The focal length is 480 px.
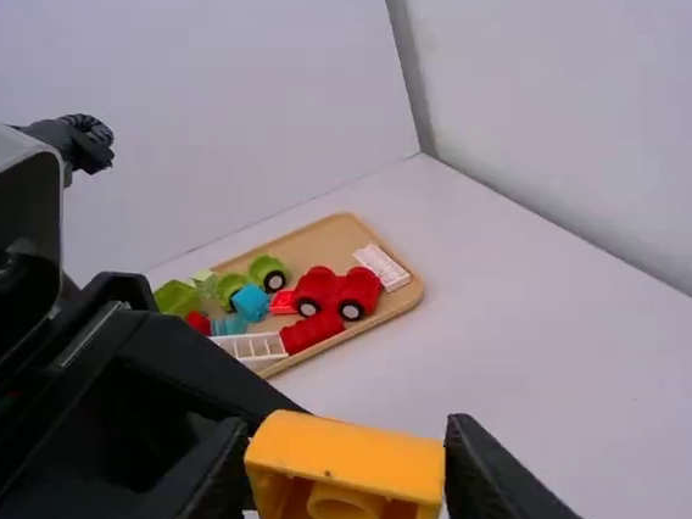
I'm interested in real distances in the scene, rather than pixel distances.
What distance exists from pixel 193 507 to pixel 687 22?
448mm

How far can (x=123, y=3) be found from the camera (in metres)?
0.629

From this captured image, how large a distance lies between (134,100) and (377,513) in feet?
2.384

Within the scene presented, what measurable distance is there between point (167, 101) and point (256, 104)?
12.9cm

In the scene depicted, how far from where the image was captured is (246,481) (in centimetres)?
9.0

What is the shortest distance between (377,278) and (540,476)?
26.5cm

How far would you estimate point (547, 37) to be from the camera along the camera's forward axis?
0.490 metres

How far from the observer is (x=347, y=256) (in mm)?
622

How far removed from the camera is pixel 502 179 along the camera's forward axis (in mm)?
686

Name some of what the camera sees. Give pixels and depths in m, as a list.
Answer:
- small yellow block (346, 450): 0.081 m

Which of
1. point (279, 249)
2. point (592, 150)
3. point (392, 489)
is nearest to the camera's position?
point (392, 489)

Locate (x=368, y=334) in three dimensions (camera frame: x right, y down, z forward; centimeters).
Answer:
(2.3, 7.7, 49.1)

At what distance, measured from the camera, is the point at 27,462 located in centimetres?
9.2

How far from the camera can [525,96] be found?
0.564 metres

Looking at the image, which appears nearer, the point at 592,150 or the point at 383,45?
the point at 592,150

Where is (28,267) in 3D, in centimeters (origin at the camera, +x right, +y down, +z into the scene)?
(-6.2, 0.2, 9.3)

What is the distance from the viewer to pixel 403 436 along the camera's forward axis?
83mm

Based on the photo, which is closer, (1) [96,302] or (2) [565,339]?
(1) [96,302]
